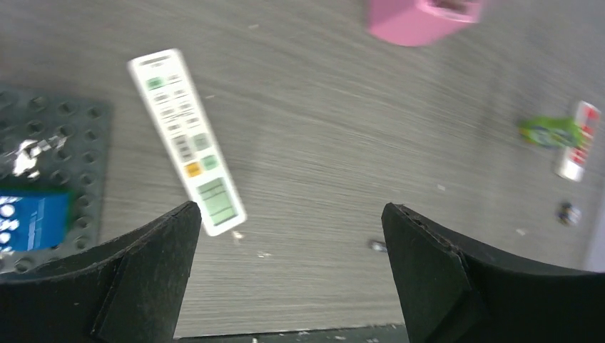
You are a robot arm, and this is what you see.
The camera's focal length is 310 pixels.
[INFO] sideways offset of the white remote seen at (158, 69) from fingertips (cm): left 10.1
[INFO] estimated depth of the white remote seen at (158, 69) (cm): 22.2
